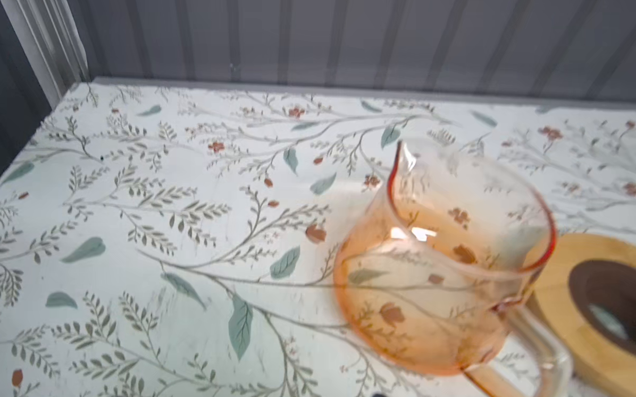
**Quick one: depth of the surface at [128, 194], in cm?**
27.9cm

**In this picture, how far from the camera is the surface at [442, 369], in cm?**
20.8cm

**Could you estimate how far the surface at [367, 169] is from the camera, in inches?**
13.0in

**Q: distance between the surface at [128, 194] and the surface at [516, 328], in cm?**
27.0cm

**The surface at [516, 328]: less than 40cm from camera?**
Yes

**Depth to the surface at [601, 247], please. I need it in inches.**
10.5in

